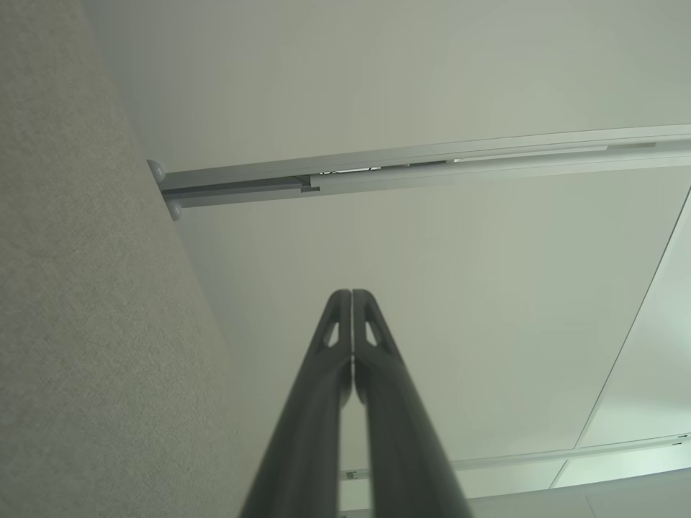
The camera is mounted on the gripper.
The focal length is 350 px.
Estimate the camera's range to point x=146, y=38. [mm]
515

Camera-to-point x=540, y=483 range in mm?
1228

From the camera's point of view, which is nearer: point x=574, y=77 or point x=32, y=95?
point x=32, y=95

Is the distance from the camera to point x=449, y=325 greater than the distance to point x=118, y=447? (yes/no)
Yes.

